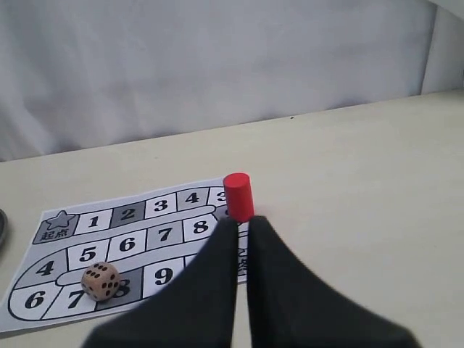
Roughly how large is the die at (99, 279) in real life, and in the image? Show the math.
True span ≈ 4.0 cm
Endpoints: (87, 267), (114, 294)
Apparent span = √((114 − 87)² + (294 − 267)²) = 38 px
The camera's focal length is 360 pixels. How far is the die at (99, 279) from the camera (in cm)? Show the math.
Depth = focal length × true span / apparent span = 360 × 4.0 / 38 = 37.9 cm
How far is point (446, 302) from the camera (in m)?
0.315
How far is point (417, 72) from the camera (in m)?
0.711
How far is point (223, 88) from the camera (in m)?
0.693
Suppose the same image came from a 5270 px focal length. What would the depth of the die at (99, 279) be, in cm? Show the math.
Depth = focal length × true span / apparent span = 5270 × 4.0 / 38 = 554.7 cm
